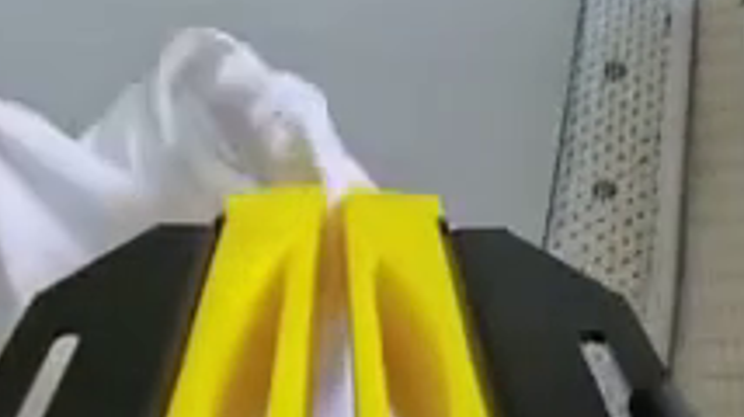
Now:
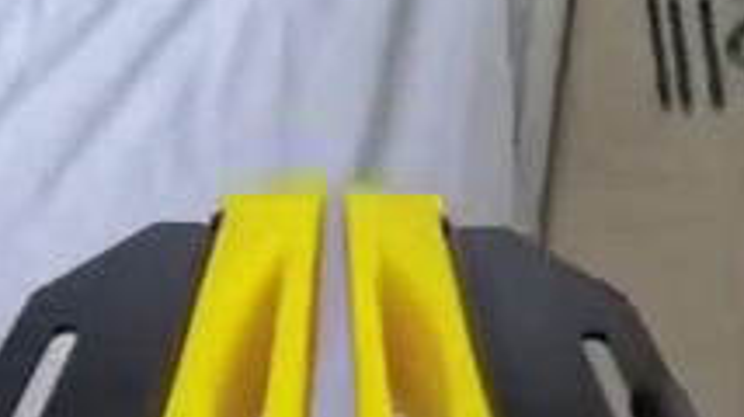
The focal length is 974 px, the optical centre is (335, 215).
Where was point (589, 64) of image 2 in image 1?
[711, 81]
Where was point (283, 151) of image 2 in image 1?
[481, 137]
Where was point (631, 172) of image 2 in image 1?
out of view
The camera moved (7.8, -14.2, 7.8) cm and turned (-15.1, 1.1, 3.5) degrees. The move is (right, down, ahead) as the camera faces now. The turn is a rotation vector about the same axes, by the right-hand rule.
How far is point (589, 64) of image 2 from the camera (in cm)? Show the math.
Match in image 1: (711, 81)
Lens distortion: too large to triangulate
Depth ≈ 36.6 cm
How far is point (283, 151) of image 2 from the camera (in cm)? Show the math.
Match in image 1: (481, 137)
Lens distortion: small
Corrected for the turn = (481, 137) rotated by (15.1, -1.1, -3.5) degrees = (456, -142)
Disparity in y = -142 - 151 = -293 px
Pixels from centre = -142 - 215 = -357 px
Depth = (focal length × move down - pixels from centre × move ahead) / disparity = (974 × (-14.2) - (-357) × 7.8) / (-293) = (-13830.8 - (-2784.6)) / (-293) = -11046.2 / (-293) = 37.7 cm
